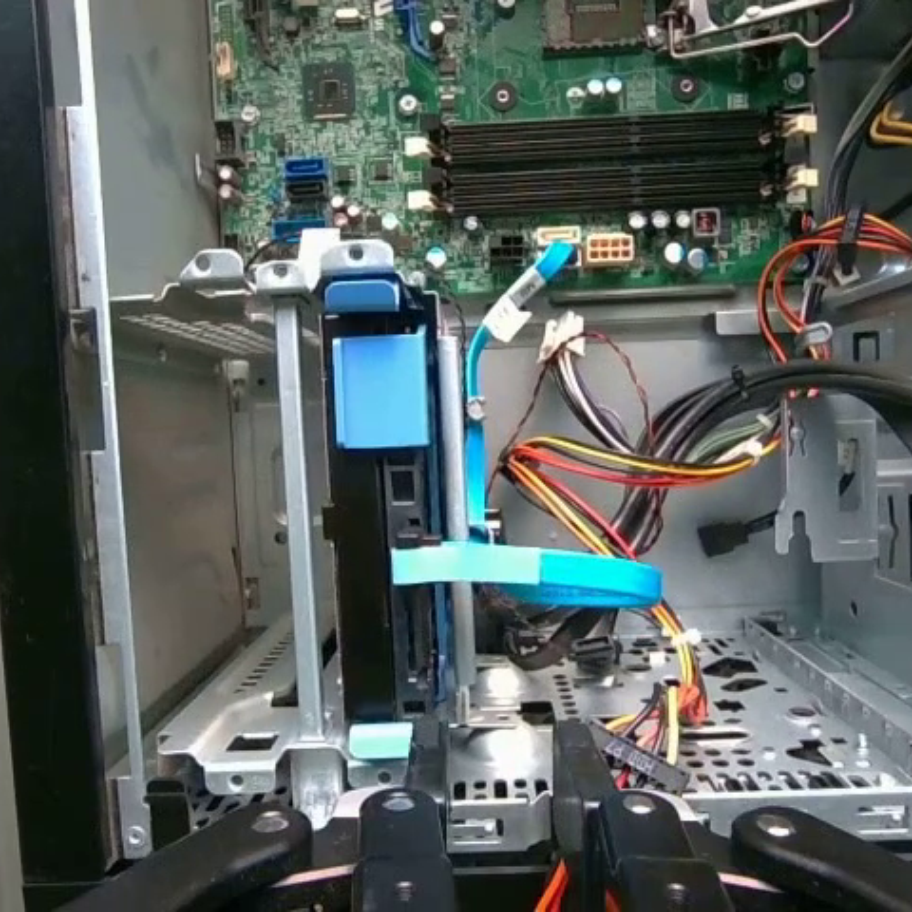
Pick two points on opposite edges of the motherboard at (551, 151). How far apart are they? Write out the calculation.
Real size ≈ 23.1 cm
Endpoints: (217, 151), (802, 151)
Size in pixels = 802 - 217 = 585 px
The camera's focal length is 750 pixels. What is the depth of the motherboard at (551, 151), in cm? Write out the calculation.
Depth = focal length * real size / size in pixels = 750 * 23.1 / 585 = 29.6 cm
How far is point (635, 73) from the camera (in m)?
0.303
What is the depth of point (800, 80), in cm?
29.9
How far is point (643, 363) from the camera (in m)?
0.323
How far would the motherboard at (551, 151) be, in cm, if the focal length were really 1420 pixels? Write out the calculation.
Depth = focal length * real size / size in pixels = 1420 * 23.1 / 585 = 56.1 cm
